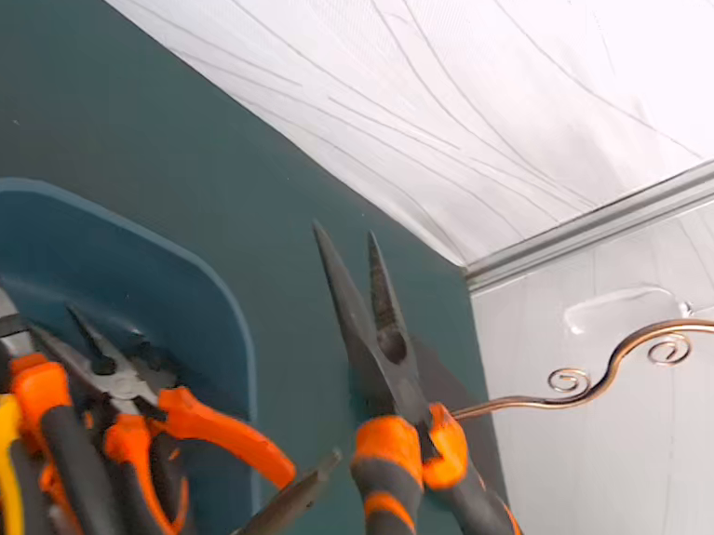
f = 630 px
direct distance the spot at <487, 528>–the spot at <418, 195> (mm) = 527
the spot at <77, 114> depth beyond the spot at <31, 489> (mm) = 161
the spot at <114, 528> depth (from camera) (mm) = 252
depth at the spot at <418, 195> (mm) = 699
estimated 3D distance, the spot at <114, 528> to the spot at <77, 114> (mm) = 239
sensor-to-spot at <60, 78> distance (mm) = 387
